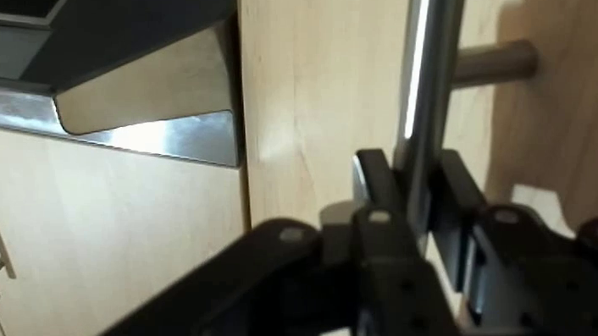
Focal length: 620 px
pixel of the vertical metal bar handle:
(434, 19)
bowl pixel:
Not in view.
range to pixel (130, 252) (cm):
70.8
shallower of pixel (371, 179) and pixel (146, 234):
pixel (371, 179)
